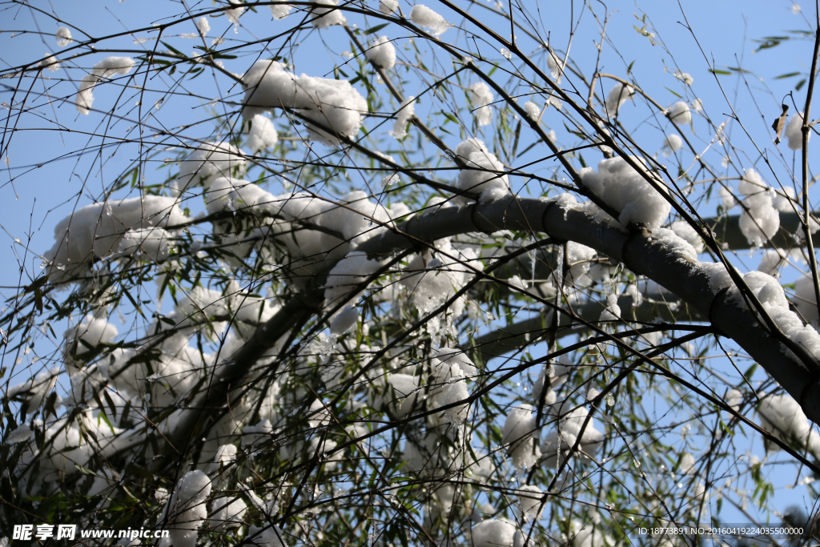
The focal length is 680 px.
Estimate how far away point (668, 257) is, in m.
0.744
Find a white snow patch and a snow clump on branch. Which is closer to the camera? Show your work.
White snow patch: pixel (304, 99), depth ≈ 114.2 cm
Snow clump on branch: pixel (105, 231), depth ≈ 126.4 cm
Comparison: 114.2 < 126.4
Answer: white snow patch
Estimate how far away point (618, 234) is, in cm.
78.9
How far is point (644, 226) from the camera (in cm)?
77.9
